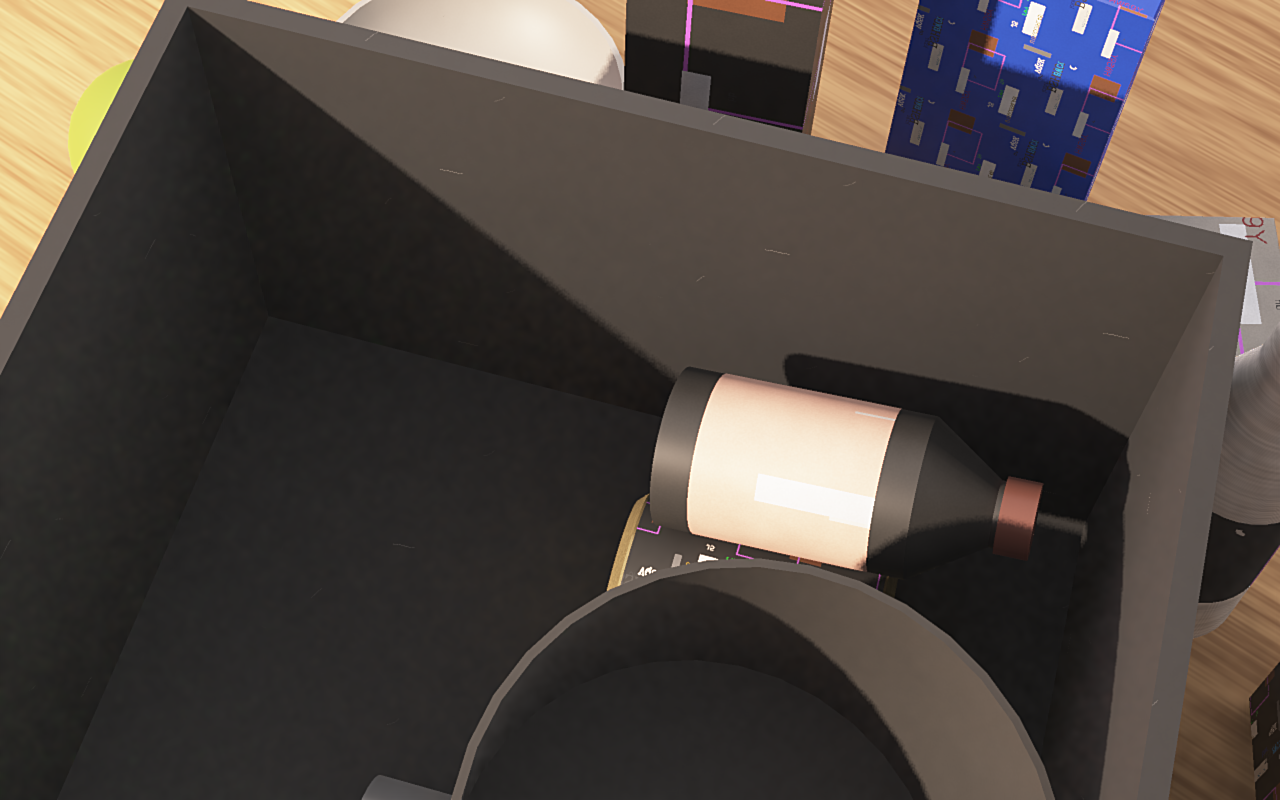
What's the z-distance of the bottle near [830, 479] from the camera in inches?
28.8
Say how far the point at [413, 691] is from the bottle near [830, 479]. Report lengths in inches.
8.4
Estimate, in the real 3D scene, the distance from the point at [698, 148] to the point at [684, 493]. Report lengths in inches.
5.2
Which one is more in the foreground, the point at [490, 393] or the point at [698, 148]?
point at [698, 148]
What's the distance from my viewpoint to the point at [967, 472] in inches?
28.9
